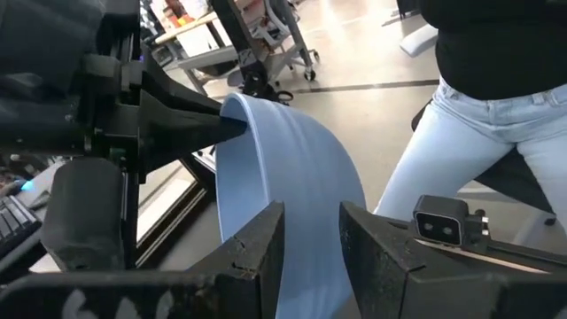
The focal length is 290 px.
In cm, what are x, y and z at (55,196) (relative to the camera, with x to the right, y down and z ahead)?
(-9.6, 1.4, 11.8)

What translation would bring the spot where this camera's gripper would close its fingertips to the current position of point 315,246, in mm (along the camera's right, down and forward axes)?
(3, 17, 14)

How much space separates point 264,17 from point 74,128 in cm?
280.1

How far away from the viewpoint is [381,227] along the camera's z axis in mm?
80

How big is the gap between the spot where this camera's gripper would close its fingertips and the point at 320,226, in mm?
21

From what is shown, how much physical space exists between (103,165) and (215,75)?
3.033 m

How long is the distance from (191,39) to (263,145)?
3.057 metres

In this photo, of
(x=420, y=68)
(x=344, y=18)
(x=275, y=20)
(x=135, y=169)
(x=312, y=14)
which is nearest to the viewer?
(x=135, y=169)

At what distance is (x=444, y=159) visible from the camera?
2.149 ft

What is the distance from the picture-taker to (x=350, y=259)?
9.1 cm

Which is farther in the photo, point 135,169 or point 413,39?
point 413,39

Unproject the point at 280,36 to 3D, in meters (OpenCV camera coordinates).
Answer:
(-0.054, -1.209, 2.750)

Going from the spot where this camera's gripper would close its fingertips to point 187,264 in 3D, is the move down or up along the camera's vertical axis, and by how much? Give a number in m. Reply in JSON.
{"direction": "down", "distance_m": 0.147}

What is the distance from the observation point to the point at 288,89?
282.8cm

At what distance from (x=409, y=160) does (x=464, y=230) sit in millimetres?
467

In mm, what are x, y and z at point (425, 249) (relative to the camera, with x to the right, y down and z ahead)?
(33, 21, 68)

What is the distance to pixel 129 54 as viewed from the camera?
0.621 feet

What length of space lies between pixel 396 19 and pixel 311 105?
5.039 ft

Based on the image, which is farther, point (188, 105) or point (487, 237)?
point (487, 237)

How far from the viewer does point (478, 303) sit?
0.128 ft

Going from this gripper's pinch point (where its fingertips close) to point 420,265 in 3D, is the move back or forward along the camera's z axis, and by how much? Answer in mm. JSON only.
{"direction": "back", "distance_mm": 50}

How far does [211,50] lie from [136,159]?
112.72 inches

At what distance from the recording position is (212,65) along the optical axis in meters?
2.887

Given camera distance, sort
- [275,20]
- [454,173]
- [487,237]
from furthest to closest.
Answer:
[275,20] > [454,173] > [487,237]

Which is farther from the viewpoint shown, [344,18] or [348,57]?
[344,18]

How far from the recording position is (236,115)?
0.637 feet

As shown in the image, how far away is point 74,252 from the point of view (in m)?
0.110
